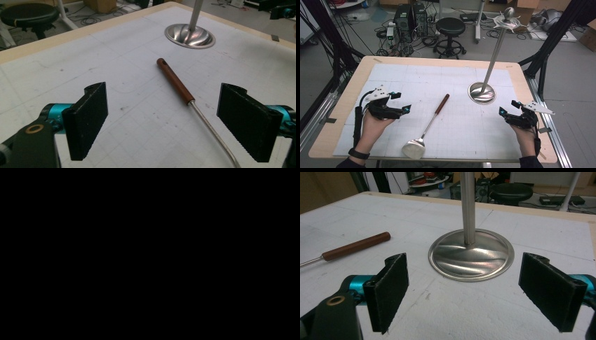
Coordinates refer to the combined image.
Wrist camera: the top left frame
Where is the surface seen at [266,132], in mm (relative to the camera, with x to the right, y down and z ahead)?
(50, 20, 63)

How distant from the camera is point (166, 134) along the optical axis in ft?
0.712

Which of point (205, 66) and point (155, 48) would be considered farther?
point (155, 48)

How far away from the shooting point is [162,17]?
0.528 metres

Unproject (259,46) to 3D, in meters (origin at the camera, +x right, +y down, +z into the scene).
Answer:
(0.324, -0.107, 0.433)

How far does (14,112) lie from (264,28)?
2.918 metres

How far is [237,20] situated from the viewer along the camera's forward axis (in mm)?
2362

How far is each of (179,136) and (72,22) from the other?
1867 mm

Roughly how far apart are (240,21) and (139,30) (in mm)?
2533

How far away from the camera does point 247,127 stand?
0.074m

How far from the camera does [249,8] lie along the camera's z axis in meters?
2.881

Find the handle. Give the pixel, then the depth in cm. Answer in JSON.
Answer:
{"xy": [175, 82], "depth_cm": 27.3}

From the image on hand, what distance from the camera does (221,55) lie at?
381 millimetres

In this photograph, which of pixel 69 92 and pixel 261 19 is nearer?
pixel 69 92

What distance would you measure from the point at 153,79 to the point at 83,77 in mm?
132

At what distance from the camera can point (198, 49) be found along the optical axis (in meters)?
0.391

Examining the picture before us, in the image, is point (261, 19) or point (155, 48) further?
point (261, 19)

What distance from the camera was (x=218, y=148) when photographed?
0.208 metres
